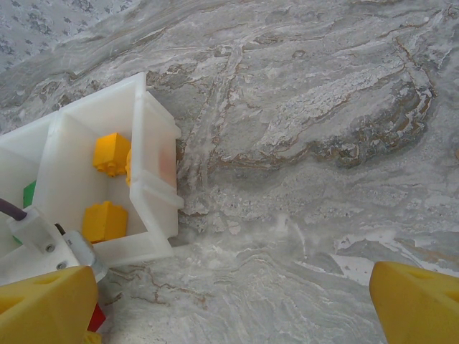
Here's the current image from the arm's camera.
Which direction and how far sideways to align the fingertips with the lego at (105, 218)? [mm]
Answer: left: 129 millimetres
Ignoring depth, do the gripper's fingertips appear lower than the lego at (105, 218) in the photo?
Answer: yes
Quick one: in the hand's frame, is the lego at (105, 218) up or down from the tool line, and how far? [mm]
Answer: down: 94 millimetres
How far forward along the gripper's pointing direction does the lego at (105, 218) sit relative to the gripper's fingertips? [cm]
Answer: 17.1 centimetres
